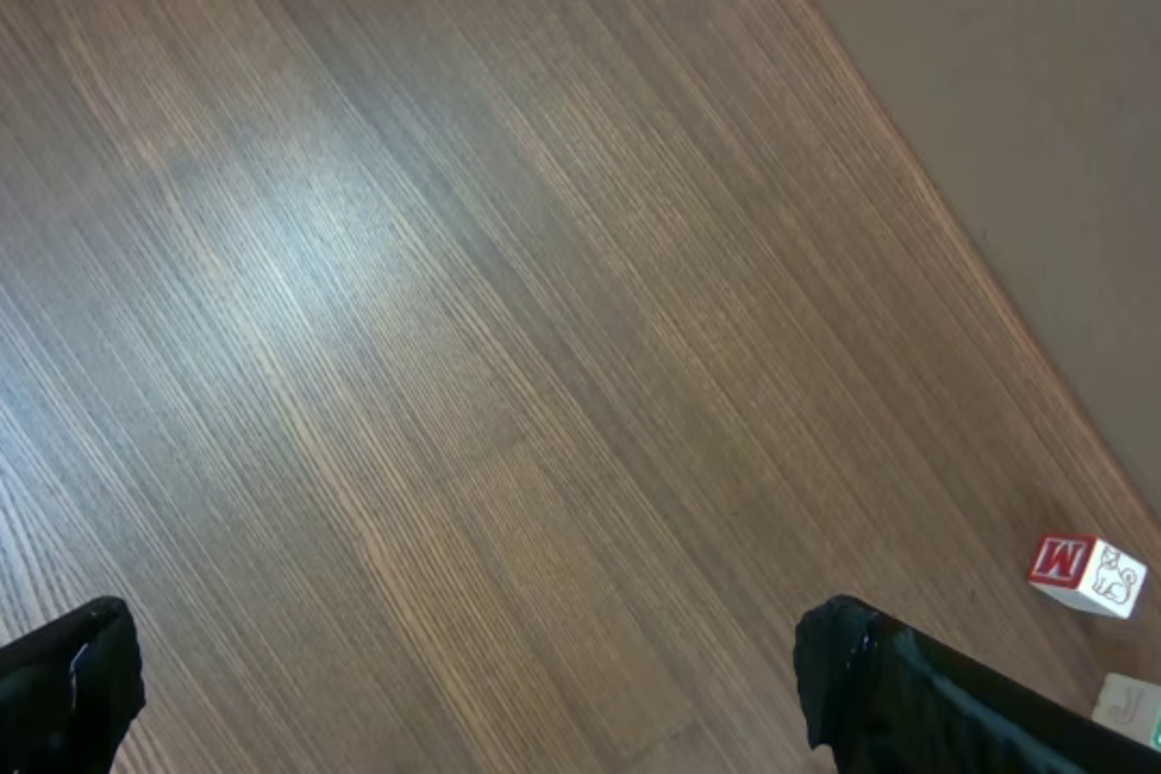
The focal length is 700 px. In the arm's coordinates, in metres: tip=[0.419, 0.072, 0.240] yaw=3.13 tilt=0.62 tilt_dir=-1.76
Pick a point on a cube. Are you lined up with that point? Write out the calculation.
Cube: at (1084, 570)
Going straight down, the gripper lands at: (412, 534)
Error right in the picture ≈ 0.337 m
Error up in the picture ≈ -0.017 m
Picture right, in the arm's axes = (cos(yaw), sin(yaw)) = (cos(3.13), sin(3.13)) = (-1.000, 0.012)
Picture up, in the arm's axes = (-sin(yaw), cos(yaw)) = (-0.012, -1.000)
Move = error right * picture right + error up * picture up = 0.337 * (-1.000, 0.012) + (-0.017) * (-0.012, -1.000) = (-0.337, 0.021) m
New position = tip + move = (0.419, 0.072) + (-0.337, 0.021) = (0.082, 0.093) m
Distance to move = sqrt((-0.337)^2 + 0.021^2) = 0.338 m
Lined up (within 0.02 m)? 0.338 >= 0.02, so no
